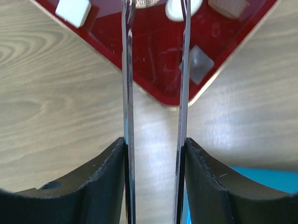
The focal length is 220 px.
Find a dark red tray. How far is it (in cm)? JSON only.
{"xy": [156, 62], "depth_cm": 24.6}
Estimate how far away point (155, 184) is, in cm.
28.4
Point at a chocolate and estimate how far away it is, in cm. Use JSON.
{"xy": [72, 8], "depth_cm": 22.4}
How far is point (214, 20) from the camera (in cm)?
23.1
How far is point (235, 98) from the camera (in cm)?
25.1
